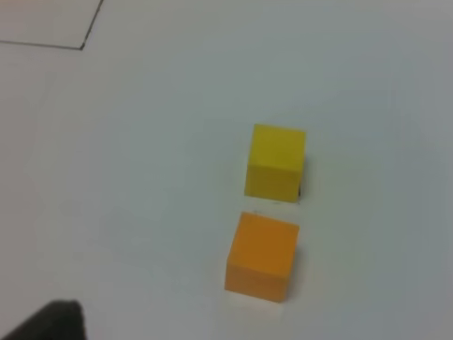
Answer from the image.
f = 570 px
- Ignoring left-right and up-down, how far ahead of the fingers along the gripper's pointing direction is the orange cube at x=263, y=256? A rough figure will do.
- 22 cm
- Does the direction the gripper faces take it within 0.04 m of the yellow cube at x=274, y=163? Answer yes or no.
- No
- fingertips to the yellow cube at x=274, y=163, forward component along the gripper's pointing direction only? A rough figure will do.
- 28 cm
